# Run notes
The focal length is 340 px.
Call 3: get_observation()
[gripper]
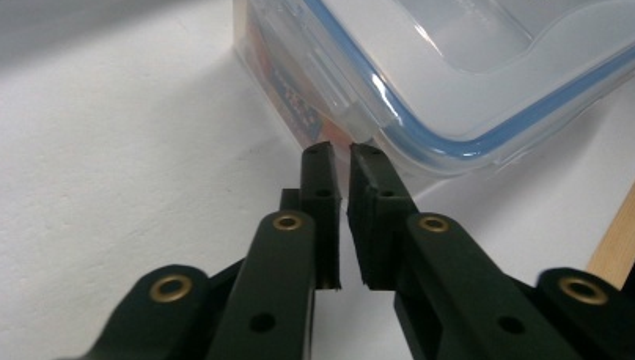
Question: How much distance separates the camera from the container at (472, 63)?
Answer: 204 mm

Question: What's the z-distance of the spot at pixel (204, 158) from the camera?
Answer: 139 mm

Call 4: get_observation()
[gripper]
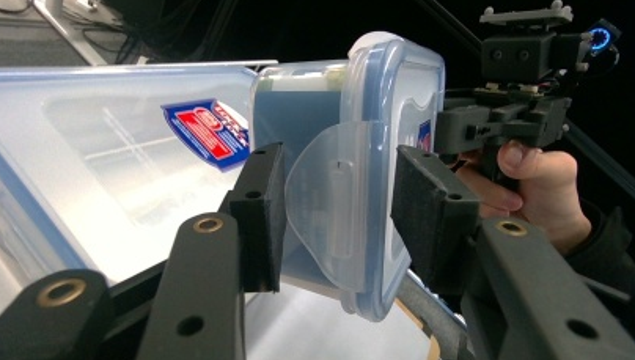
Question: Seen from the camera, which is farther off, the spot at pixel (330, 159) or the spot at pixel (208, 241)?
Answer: The spot at pixel (330, 159)

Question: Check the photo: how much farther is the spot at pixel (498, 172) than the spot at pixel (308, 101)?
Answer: 119 mm

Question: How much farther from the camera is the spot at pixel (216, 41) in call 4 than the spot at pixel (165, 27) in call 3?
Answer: 1285 mm

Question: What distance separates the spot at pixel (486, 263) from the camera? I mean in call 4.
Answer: 70 mm

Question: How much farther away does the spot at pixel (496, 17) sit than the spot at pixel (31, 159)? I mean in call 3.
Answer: 107 mm

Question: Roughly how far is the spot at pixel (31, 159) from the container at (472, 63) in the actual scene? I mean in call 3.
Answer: 222 mm

